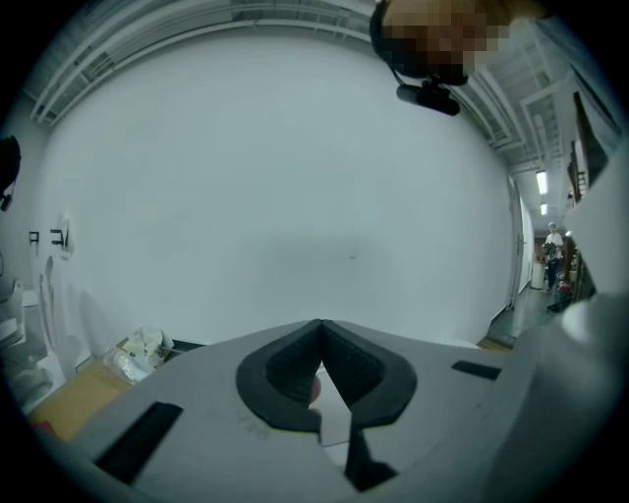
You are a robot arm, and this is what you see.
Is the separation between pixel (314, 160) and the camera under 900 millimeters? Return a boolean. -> True
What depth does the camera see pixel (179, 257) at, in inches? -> 15.3 inches
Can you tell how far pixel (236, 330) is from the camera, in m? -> 0.432 meters
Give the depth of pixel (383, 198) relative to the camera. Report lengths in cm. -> 54.2 centimeters
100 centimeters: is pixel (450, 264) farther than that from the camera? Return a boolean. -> False
